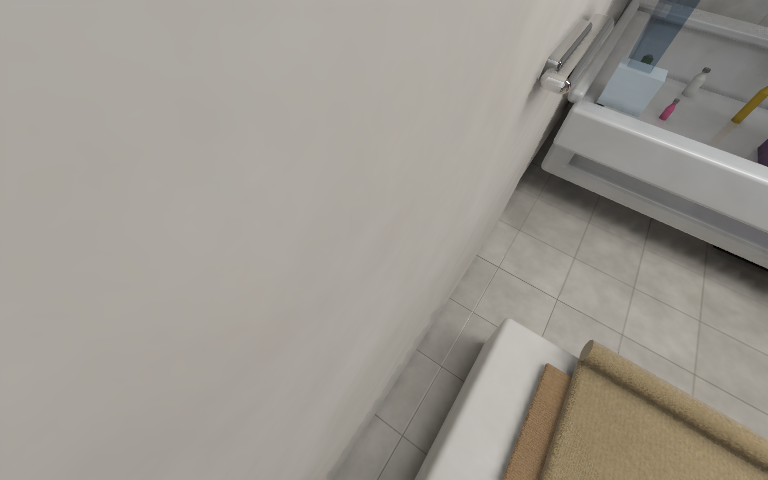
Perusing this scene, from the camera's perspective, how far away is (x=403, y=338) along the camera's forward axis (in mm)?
811

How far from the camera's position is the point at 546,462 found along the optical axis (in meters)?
0.941

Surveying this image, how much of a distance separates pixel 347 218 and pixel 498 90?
0.906ft

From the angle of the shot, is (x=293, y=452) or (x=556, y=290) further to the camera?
(x=556, y=290)

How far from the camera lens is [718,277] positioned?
1779 mm

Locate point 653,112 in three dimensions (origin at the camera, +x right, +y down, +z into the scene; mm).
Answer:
(1713, -810, 2190)

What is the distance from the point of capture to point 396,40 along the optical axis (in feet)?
0.540

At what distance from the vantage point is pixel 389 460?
3.918 feet

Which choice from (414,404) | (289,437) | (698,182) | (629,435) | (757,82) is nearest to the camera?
(289,437)

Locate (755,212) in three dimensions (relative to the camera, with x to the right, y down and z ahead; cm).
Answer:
(147.9, -11.0, 137.2)

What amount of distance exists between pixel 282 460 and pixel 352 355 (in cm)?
13.6

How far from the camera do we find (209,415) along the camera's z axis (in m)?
0.192

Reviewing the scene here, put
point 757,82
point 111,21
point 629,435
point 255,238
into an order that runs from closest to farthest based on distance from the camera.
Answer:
point 111,21, point 255,238, point 629,435, point 757,82

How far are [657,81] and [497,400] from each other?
1.389m

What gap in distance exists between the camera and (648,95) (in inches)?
56.10

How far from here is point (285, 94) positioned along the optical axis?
12.2cm

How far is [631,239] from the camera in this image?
189.7 centimetres

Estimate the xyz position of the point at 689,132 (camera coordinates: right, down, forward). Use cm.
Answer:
(184.2, -64.8, 207.8)

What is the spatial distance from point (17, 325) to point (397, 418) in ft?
4.457

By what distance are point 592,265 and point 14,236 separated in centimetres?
205.2

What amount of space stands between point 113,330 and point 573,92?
1.832 metres

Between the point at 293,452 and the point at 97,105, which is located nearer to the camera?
the point at 97,105

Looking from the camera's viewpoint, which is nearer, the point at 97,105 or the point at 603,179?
the point at 97,105
